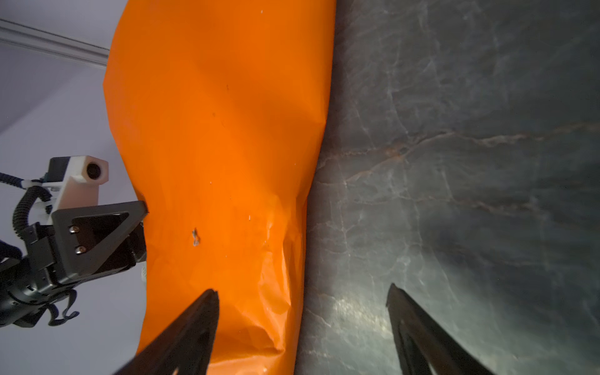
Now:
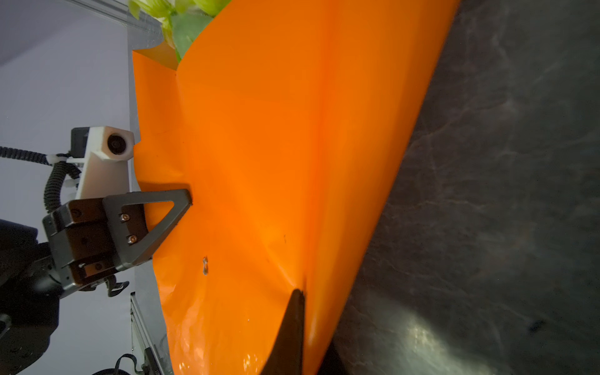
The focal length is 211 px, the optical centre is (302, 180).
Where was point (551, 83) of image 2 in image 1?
out of view
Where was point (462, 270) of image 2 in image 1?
out of view
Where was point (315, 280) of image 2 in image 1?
moved
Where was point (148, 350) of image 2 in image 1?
out of view
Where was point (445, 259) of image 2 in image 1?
out of view
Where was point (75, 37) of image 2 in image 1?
[76, 92]
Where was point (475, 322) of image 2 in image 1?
out of view
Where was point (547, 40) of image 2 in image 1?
out of view
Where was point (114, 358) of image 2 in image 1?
out of view
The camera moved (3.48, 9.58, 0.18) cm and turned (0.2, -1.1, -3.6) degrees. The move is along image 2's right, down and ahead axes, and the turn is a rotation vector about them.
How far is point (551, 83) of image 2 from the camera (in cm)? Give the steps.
Same point in image 1: out of view, so can't triangulate
Depth by eye ~ 6.5 cm
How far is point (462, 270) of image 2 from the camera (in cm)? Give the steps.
Same point in image 1: out of view, so can't triangulate
Depth by eye ~ 8.2 cm
